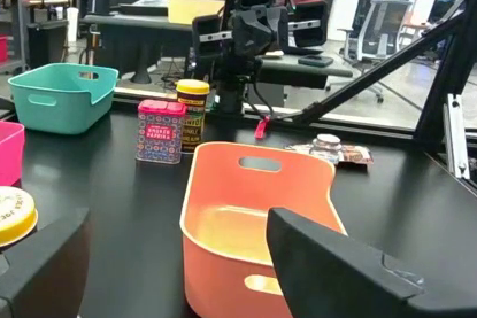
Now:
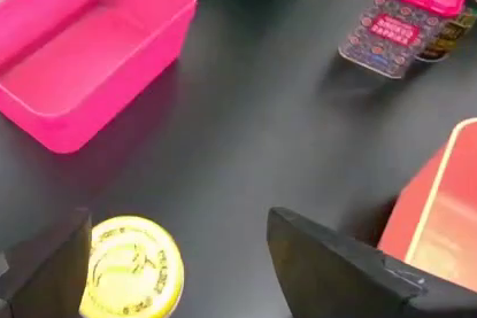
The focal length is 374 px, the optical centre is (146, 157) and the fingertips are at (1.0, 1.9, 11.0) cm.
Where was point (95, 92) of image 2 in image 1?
out of view
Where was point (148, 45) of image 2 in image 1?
out of view
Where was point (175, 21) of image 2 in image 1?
[10, 139]
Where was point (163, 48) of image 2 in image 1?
[7, 162]
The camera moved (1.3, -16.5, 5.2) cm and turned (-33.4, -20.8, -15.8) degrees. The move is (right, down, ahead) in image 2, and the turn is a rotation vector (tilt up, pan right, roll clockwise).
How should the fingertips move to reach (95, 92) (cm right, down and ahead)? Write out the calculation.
Same point in image 1: out of view, so can't triangulate
Depth by eye ~ 26.7 cm
Right of the camera = (x - centre x) * depth / focal length = (95 - 146) * 26.7 / 374 = -3.6 cm
Down from the camera = (y - centre y) * depth / focal length = (92 - 157) * 26.7 / 374 = -4.6 cm
From the fingertips = (right, down, depth) - fingertips = (-3.6, -4.6, 26.7) - (1.0, 1.9, 11.0) = (-4.6, -6.5, 15.7) cm
Is that point where the fingertips would close? no
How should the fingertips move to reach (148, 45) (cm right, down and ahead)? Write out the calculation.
Same point in image 1: out of view, so can't triangulate
Depth by eye ~ 29.1 cm
Right of the camera = (x - centre x) * depth / focal length = (148 - 146) * 29.1 / 374 = 0.2 cm
Down from the camera = (y - centre y) * depth / focal length = (45 - 157) * 29.1 / 374 = -8.7 cm
From the fingertips = (right, down, depth) - fingertips = (0.2, -8.7, 29.1) - (1.0, 1.9, 11.0) = (-0.8, -10.6, 18.1) cm
Is that point where the fingertips would close? no
